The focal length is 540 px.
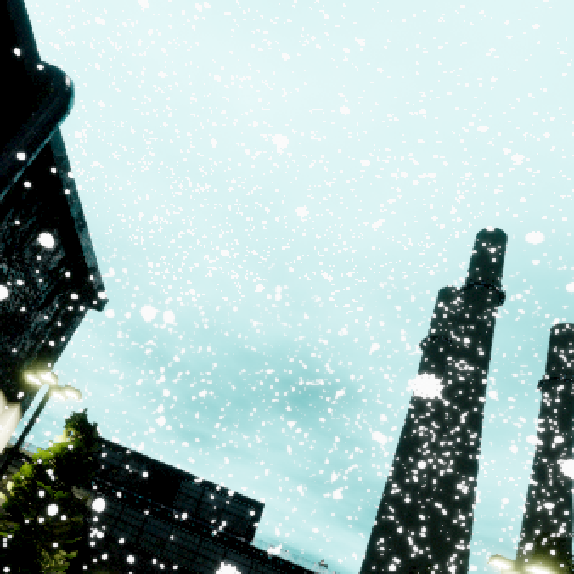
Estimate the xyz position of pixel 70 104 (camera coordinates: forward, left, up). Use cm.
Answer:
(1675, 681, 566)

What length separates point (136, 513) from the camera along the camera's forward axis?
2345 centimetres

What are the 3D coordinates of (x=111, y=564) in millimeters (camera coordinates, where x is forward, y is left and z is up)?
(21950, 7668, -12143)

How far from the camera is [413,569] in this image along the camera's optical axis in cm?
4270

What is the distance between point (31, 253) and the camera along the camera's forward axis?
2041 centimetres

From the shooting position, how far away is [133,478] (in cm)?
2716

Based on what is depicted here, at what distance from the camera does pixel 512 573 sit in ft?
67.7

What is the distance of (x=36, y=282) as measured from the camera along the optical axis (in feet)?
70.2

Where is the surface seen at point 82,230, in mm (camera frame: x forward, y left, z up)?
(21954, 8567, 2334)

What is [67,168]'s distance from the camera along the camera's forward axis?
19409mm

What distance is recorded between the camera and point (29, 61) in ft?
51.5

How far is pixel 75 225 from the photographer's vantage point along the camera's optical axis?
21253 millimetres

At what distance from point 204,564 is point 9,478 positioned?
1001cm
